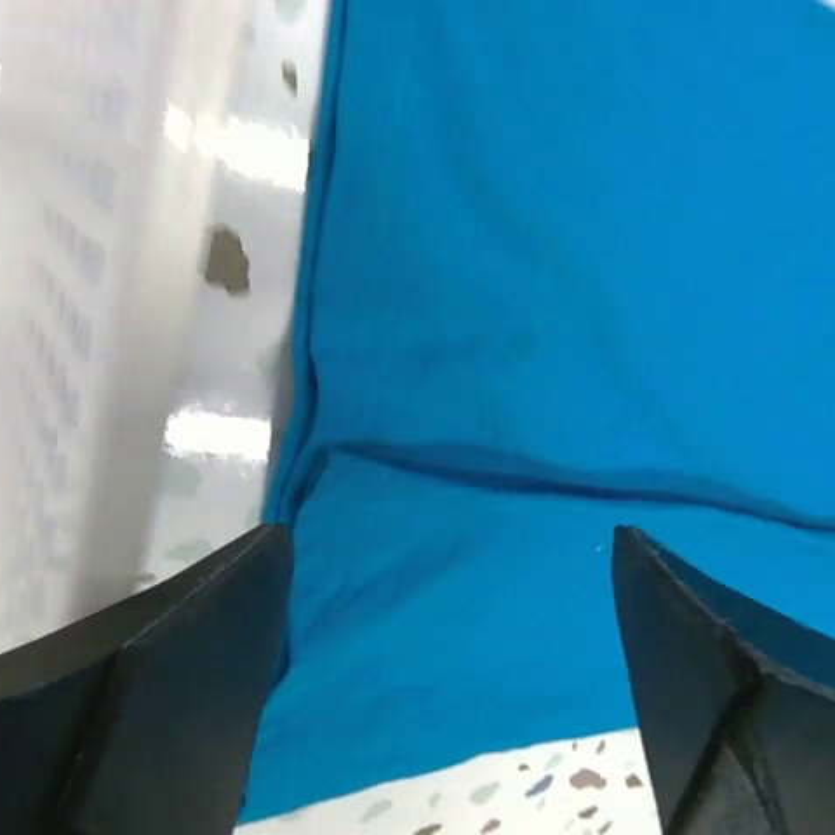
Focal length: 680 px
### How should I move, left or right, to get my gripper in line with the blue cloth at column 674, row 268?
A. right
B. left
A

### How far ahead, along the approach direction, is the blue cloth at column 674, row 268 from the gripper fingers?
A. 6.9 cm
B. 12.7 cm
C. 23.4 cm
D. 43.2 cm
B

